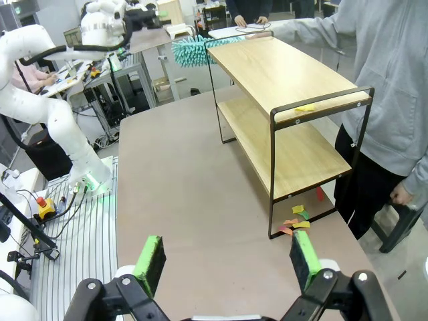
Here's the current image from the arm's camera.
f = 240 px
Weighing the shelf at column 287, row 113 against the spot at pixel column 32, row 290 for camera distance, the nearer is the shelf at column 287, row 113.
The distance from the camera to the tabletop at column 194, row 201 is 0.689 m.
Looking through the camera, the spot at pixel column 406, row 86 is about 0.429 m away.
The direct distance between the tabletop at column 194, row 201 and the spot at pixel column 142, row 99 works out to 2.158 m.
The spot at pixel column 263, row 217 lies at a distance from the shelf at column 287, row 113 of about 0.354 m.
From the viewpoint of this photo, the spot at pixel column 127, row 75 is 2.622 m away.
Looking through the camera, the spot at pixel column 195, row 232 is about 0.619 m away.
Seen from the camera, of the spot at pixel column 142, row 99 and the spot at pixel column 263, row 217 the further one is the spot at pixel column 142, row 99.
